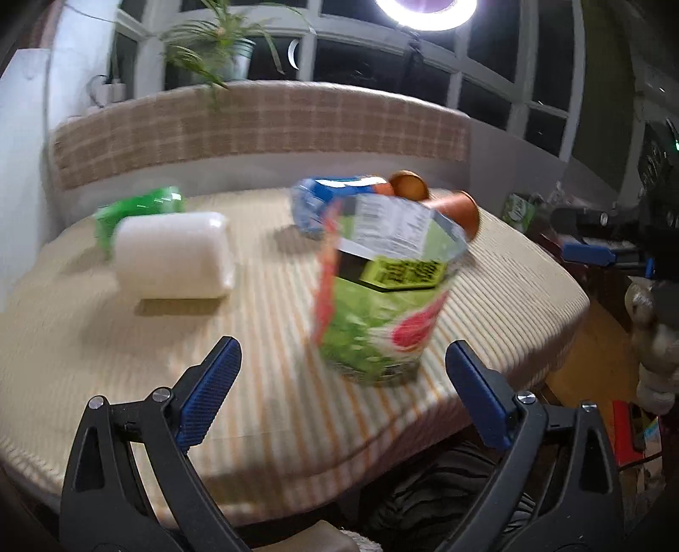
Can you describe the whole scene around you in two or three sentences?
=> A rounded table with a striped cloth holds packages, a white cylinder and some orange-brown cup-like objects. Behind it are a plaid-covered backrest, a leafy plant and dark windows, with a bright ring light above. Your gripper's two jaws with blue pads are in the foreground.
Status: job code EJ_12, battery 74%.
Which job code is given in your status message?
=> The job code is EJ_12.
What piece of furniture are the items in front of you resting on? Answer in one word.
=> Table
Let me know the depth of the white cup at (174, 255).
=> Roughly 16.3 cm.
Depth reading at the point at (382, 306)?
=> Roughly 12.2 cm.
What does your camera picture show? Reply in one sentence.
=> Your open gripper is facing a cloth-covered table with a green package, a white cylindrical object and several other items on it.
